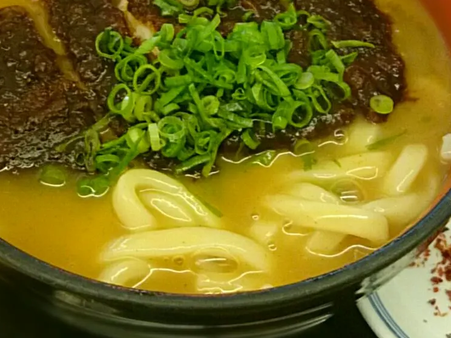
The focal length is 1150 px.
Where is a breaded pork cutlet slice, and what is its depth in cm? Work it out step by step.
Position in the image: (15, 98)
Edge pixels: (2, 9), (26, 168)
Size in the image = √((26 - 2)² + (168 - 9)²) = 161 px
Physical size ≈ 4.8 cm
Depth = focal length · physical size / size in the image = 1150 · 4.8 / 161 = 34.3 cm
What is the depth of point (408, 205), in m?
0.339
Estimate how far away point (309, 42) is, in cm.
36.8
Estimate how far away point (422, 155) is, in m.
0.351
